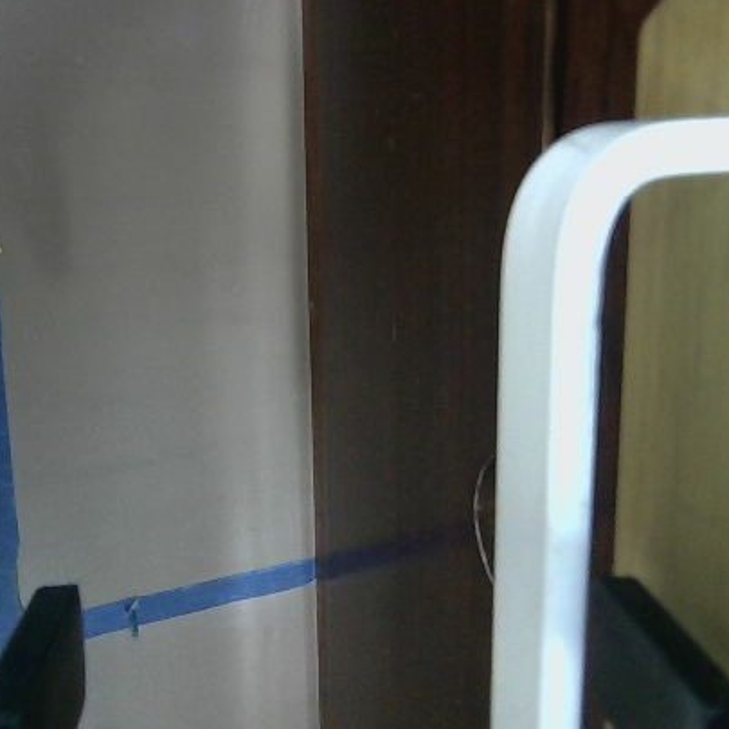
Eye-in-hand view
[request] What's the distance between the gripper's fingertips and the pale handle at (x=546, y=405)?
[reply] It measures 67 millimetres.
